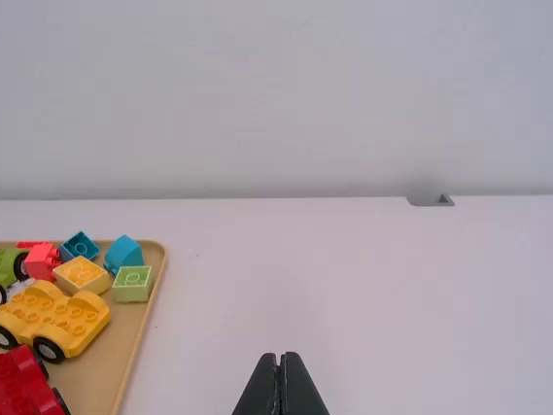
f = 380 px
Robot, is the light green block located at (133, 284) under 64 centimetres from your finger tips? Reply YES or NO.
YES
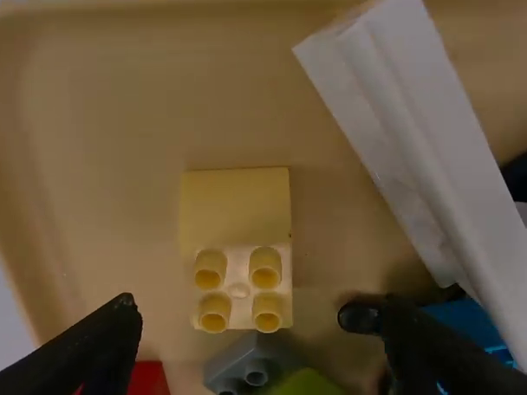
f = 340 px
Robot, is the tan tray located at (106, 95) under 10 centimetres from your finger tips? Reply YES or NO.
YES
